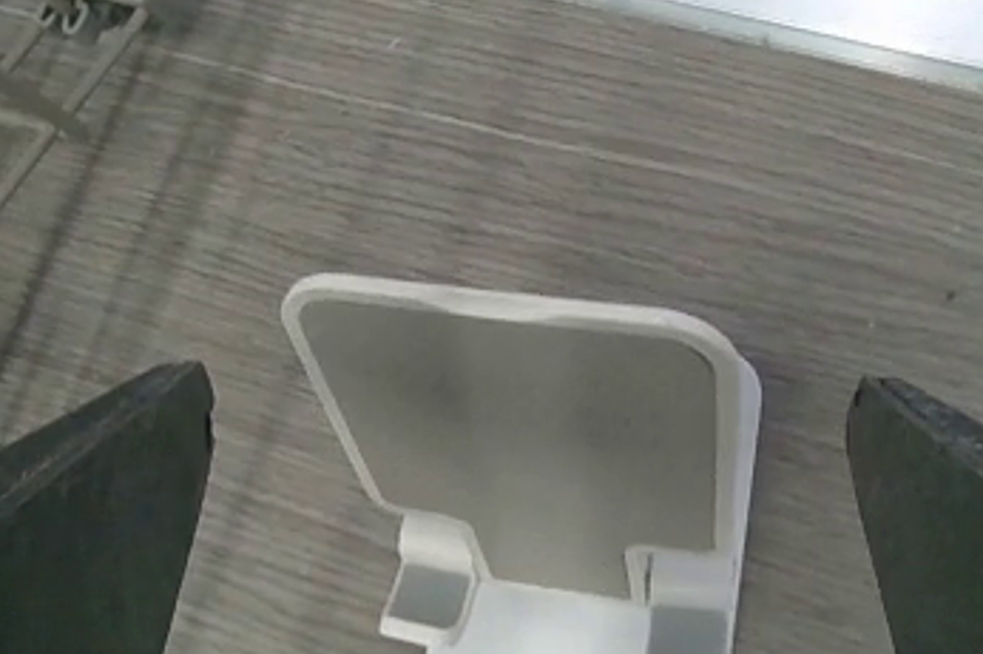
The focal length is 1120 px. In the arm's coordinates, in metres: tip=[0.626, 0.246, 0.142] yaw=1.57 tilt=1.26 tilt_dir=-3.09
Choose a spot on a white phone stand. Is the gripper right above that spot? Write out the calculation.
White phone stand: at (555, 447)
Going straight down, the gripper lands at: (543, 430)
Offset right in the image ≈ 0.000 m
Offset up in the image ≈ 0.000 m
Image right, in the arm's axes = (cos(yaw), sin(yaw)) = (cos(1.57), sin(1.57)) = (0.001, 1.000)
Image up, in the arm's axes = (-sin(yaw), cos(yaw)) = (-1.000, 0.001)
Move = offset right × image right + offset up × image up = 0.000 × (0.001, 1.000) + 0.000 × (-1.000, 0.001) = (0.000, 0.000) m
Goal = tip + move = (0.626, 0.246) + (0.000, 0.000) = (0.626, 0.246) m
Length of the move = √(0.000² + 0.000²) = 0.000 m
Lined up (within 0.02 m)? 0.000 < 0.02, so yes
